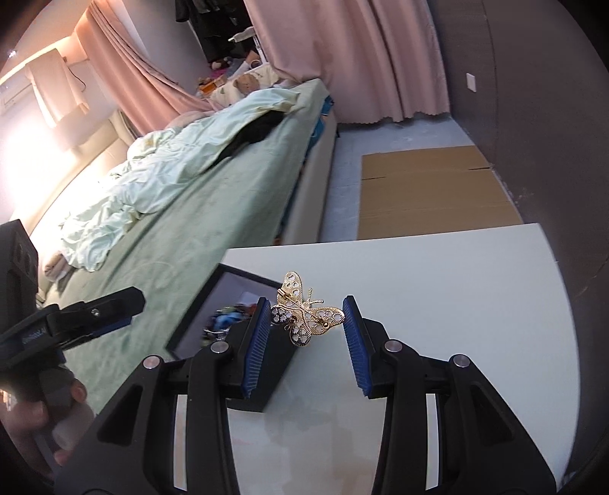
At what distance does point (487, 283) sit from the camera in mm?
176

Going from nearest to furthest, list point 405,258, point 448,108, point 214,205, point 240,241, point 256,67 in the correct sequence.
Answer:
point 405,258 → point 240,241 → point 214,205 → point 448,108 → point 256,67

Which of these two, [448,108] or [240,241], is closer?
[240,241]

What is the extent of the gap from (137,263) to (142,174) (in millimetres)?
629

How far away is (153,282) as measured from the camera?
37.9 centimetres

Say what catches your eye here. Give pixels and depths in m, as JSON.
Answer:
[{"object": "gold butterfly brooch", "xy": [306, 320], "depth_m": 0.120}, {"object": "table", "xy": [438, 289], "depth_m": 0.197}, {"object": "box", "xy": [190, 316], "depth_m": 0.221}]

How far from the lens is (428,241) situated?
0.773ft

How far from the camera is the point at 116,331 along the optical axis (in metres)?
0.32

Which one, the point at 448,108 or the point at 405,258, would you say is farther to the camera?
the point at 448,108

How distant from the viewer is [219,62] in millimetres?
1788

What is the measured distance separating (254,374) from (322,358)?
0.459 ft

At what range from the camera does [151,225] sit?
0.57m

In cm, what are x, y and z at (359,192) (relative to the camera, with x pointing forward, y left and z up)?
(104.5, -24.9, 24.2)

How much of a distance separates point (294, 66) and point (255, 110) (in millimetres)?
788

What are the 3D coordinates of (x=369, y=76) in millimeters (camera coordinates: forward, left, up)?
(1133, -393, 1034)

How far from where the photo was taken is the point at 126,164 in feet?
3.58

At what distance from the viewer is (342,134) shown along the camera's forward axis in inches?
59.47

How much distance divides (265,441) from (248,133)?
0.74 m
